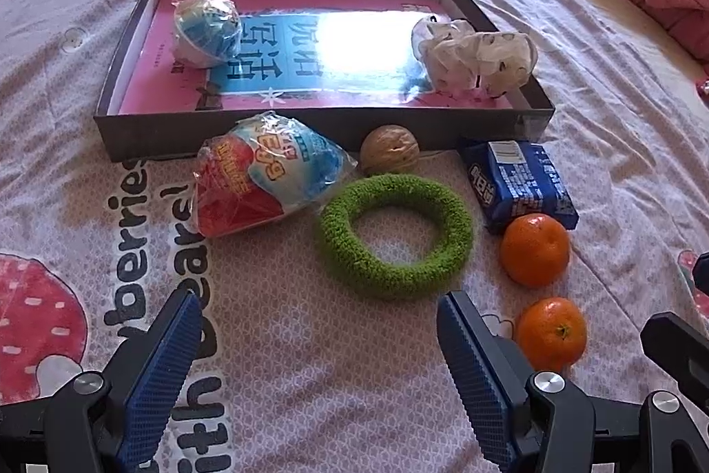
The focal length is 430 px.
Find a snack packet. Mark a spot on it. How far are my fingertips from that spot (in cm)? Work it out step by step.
Where the fingertips would meet: at (322, 296), depth ~ 13.1 cm
Snack packet: at (266, 169), depth ~ 18.6 cm
Forward = object depth - fingertip depth = 18.6 - 13.1 = 5.5 cm
Right of the fingertips ~ -2.4 cm
Down from the fingertips ~ -4.2 cm
Straight-line distance = sqrt(forward**2 + right**2 + down**2) = sqrt(5.5**2 + (-2.4)**2 + (-4.2)**2) = 7.3 cm
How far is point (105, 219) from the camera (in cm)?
20.8
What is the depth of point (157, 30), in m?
0.326
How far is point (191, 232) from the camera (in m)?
0.209
